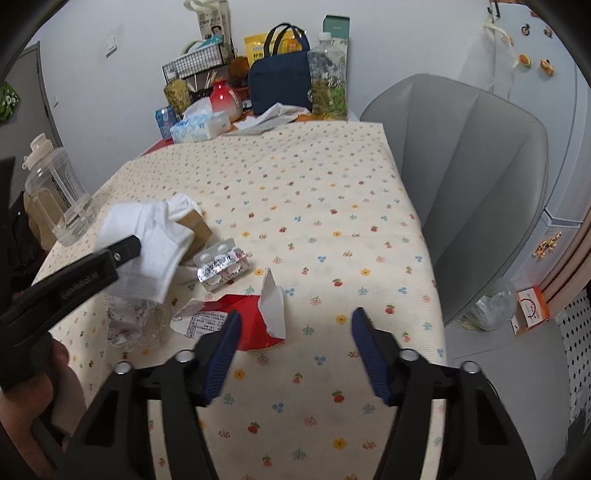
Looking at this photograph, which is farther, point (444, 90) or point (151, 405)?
point (444, 90)

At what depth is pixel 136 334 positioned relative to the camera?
5.68 inches

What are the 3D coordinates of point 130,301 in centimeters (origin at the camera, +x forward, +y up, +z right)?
(14.9, -4.1, -13.7)

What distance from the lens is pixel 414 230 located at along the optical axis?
0.684 ft

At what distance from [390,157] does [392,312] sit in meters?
0.289

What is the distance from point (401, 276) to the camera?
173mm

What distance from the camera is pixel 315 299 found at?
6.66 inches

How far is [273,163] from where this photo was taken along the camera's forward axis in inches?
12.87

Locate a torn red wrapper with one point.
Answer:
[248,325]

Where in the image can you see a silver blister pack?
(222,266)

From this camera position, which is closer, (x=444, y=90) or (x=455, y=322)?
(x=444, y=90)

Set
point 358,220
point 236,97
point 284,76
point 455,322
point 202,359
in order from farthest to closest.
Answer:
1. point 455,322
2. point 236,97
3. point 284,76
4. point 358,220
5. point 202,359

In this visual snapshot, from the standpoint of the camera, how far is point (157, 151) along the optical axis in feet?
1.601

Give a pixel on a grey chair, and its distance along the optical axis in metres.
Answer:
(473, 177), 0.325 metres

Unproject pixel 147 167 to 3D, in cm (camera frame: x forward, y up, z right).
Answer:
(43.7, 20.9, -35.9)

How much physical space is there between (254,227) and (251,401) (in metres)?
0.164

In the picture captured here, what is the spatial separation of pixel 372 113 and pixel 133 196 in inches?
22.01

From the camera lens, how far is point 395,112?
42.6 centimetres

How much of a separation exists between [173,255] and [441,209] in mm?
510

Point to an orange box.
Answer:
(532,307)

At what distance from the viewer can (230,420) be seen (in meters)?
0.112
